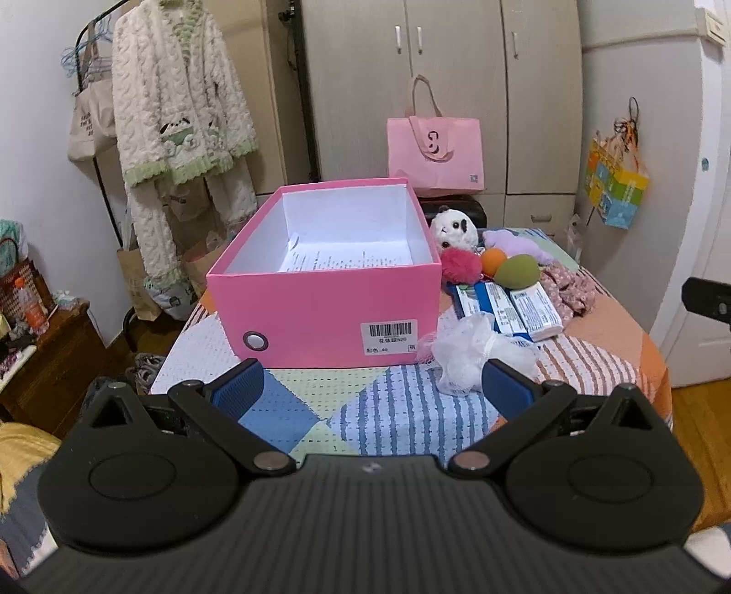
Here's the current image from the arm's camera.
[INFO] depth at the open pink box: 278 mm.
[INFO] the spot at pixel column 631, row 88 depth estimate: 697 mm.
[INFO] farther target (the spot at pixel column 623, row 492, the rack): The rack.
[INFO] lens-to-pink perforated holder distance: Pink perforated holder not found.
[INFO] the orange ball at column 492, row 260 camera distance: 392 mm.
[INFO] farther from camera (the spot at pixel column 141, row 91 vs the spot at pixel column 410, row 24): The spot at pixel column 410, row 24.
